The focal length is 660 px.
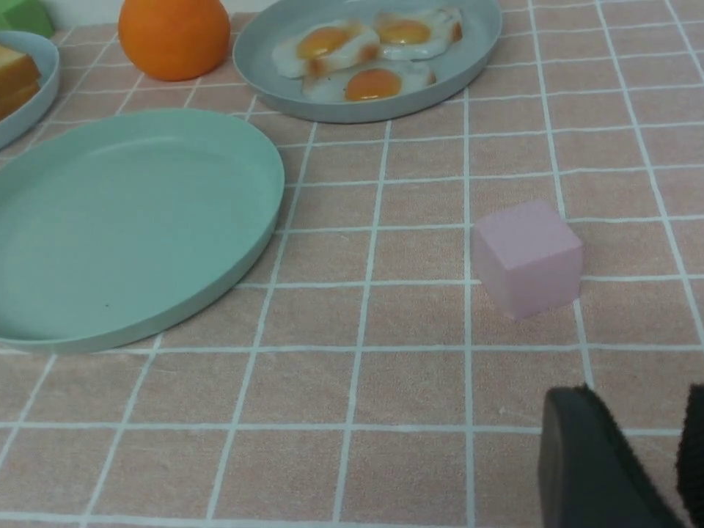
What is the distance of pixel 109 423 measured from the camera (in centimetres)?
28.4

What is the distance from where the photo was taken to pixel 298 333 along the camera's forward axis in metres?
0.303

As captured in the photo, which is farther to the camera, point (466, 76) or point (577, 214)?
point (466, 76)

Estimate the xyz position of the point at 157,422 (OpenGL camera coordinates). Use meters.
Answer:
(-0.081, -0.066, -0.280)

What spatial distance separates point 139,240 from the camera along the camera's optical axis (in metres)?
0.364

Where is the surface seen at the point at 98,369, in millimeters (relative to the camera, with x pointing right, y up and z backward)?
(-115, -48, -306)

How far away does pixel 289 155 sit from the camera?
408 millimetres

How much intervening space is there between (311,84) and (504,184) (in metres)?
0.164

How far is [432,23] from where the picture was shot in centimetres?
48.0

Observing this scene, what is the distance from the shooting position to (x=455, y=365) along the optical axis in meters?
0.277

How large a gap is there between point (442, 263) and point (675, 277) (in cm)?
10.5

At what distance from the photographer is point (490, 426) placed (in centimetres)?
25.5

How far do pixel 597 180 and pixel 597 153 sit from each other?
0.076 feet

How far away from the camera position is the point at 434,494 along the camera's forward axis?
23.9 cm

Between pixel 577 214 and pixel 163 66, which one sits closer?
pixel 577 214

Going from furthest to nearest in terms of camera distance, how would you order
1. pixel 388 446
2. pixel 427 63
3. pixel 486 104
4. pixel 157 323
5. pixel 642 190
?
pixel 427 63 → pixel 486 104 → pixel 642 190 → pixel 157 323 → pixel 388 446

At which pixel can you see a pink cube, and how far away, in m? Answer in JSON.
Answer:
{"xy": [526, 257], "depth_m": 0.268}

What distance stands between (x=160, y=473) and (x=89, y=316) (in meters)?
0.101
